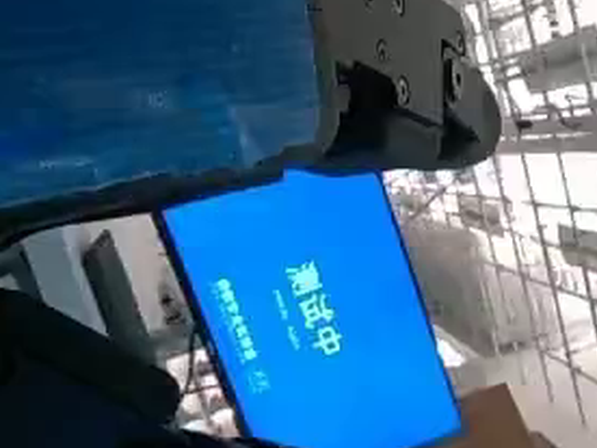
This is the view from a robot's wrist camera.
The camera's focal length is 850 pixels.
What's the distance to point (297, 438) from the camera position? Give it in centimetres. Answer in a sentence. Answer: Looking through the camera, point (297, 438) is about 129.4 cm away.
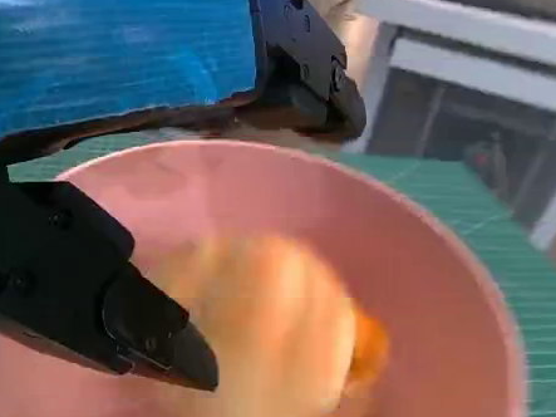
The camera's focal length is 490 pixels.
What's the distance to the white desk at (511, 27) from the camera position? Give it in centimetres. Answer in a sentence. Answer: Looking through the camera, the white desk at (511, 27) is about 86.8 cm away.
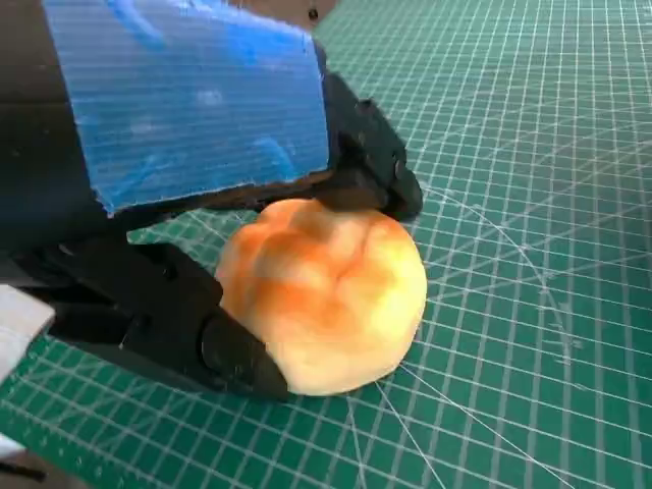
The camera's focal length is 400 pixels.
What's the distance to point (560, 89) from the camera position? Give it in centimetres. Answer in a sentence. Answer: Looking through the camera, point (560, 89) is about 24.5 cm away.
